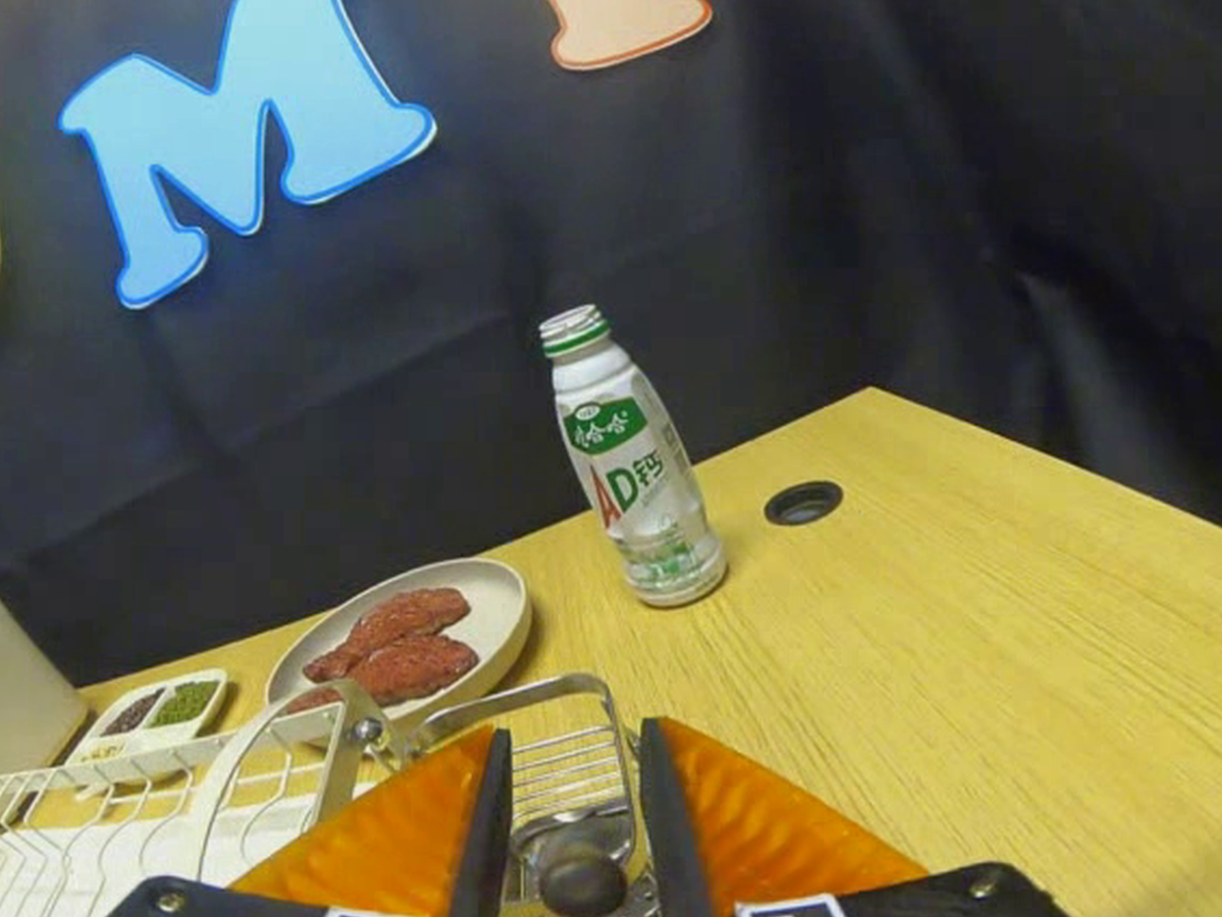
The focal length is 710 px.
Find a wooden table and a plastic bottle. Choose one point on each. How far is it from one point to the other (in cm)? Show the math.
Wooden table: at (1069, 686), depth ≈ 20.9 cm
Plastic bottle: at (634, 459), depth ≈ 37.6 cm
Difference across the image ≈ 18.6 cm
Depth difference = 37.6 - 20.9 = 16.7 cm
Total distance = √(difference across the image² + depth difference²) = √(18.6² + 16.7²) = 25.0 cm
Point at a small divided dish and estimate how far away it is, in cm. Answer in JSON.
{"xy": [156, 710], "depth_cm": 48.6}
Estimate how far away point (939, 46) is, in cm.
50.7
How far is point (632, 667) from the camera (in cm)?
35.6
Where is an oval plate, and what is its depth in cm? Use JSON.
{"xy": [485, 608], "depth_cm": 47.0}
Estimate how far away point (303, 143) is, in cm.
56.5
